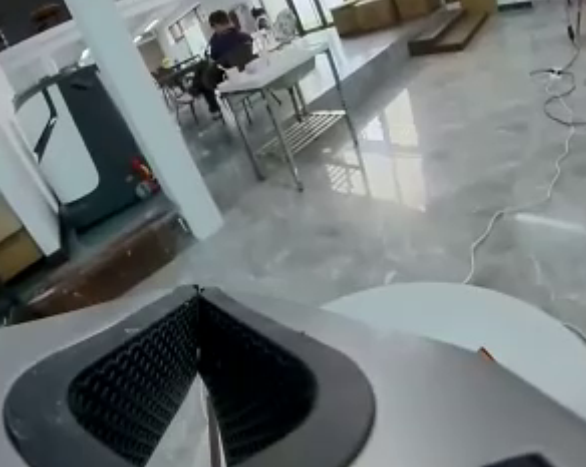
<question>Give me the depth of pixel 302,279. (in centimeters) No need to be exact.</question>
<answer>roughly 146 centimeters</answer>
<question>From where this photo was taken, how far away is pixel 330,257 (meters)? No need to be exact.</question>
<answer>roughly 1.52 meters</answer>
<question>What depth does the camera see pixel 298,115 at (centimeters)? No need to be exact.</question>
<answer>roughly 219 centimeters</answer>
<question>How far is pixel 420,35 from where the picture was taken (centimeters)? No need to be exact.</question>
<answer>roughly 332 centimeters</answer>
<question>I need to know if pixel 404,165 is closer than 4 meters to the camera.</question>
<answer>yes</answer>
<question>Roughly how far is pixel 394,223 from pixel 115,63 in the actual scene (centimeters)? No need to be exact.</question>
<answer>roughly 164 centimeters</answer>
